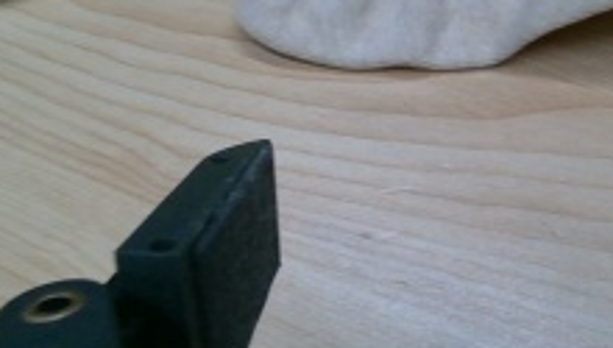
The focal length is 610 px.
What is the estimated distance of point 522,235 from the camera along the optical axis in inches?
5.70

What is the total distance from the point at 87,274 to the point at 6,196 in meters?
0.043

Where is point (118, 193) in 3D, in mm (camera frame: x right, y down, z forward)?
(-52, 5, 183)

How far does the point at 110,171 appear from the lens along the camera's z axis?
0.189 metres

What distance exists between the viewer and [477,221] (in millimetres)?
150

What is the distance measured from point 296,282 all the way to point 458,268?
3.9 centimetres

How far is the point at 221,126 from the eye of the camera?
0.192 m

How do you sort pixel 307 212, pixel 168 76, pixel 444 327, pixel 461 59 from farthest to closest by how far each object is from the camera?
pixel 168 76, pixel 461 59, pixel 307 212, pixel 444 327

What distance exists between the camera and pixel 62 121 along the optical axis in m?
0.208

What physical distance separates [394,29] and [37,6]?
0.147 m

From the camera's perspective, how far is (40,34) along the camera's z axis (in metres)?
0.242

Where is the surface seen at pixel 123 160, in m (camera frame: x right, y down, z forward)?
(-0.053, -0.004, 0.191)

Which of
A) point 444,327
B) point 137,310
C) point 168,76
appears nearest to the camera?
point 137,310

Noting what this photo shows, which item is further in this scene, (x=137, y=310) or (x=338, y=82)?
(x=338, y=82)

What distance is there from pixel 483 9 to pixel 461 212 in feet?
0.254

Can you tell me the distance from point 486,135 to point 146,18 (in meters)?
0.138

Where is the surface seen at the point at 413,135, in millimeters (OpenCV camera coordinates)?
(31, -11, 174)

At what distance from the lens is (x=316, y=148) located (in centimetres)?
17.8

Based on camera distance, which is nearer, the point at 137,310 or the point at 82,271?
the point at 137,310

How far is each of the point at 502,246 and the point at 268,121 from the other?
82 mm

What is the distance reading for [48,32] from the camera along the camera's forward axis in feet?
0.798

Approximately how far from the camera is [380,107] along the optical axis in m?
0.184

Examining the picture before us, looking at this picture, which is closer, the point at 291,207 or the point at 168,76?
the point at 291,207
